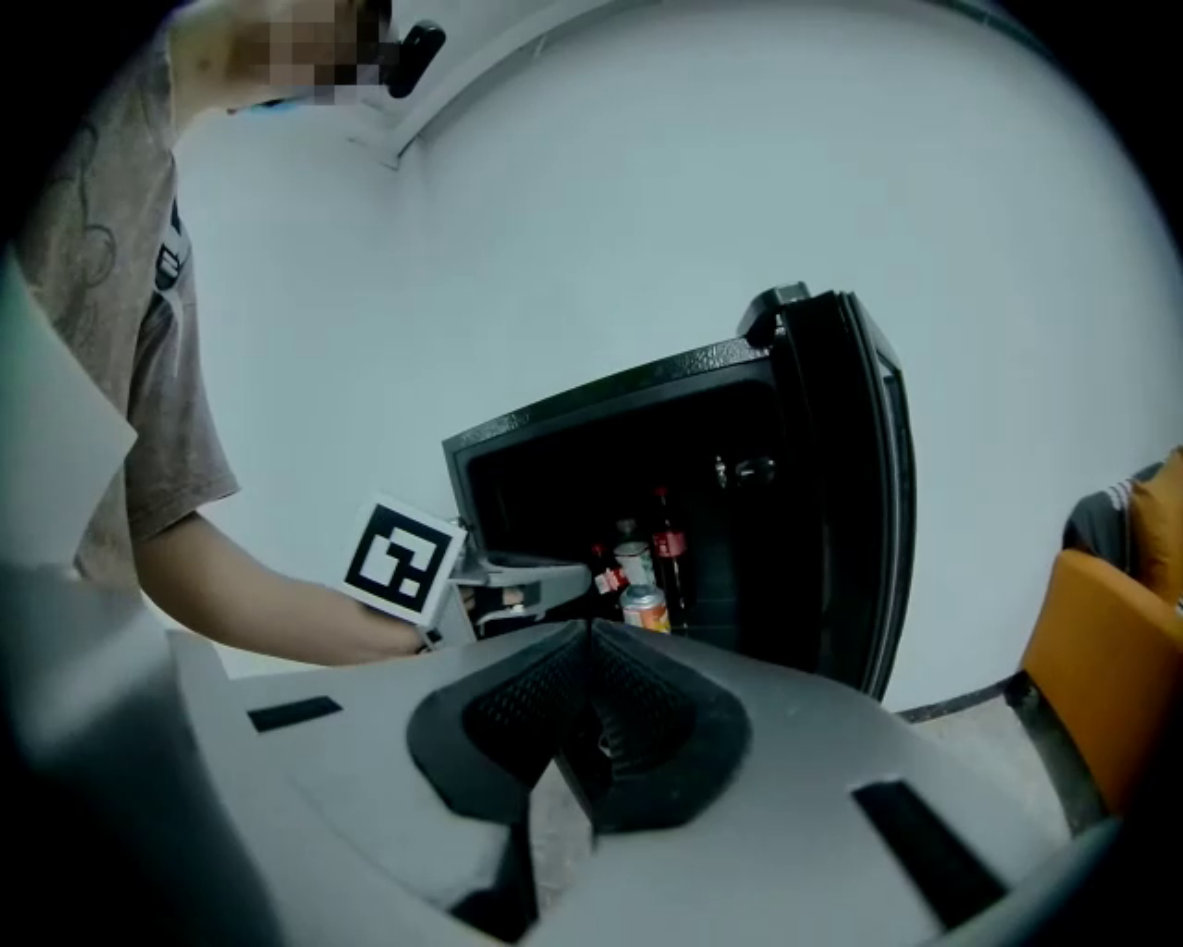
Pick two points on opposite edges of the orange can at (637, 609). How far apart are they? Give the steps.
Actual size ~ 6.5 cm
Endpoints: (621, 609), (668, 609)
Size in the image = 668 - 621 = 47 px
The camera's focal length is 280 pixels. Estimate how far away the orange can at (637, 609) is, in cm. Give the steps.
Depth = focal length * actual size / size in the image = 280 * 6.5 / 47 = 38.7 cm
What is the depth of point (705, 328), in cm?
51.8
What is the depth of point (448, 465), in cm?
32.2
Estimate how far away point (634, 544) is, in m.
0.522
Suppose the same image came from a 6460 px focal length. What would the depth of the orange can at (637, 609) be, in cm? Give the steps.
Depth = focal length * actual size / size in the image = 6460 * 6.5 / 47 = 893.4 cm
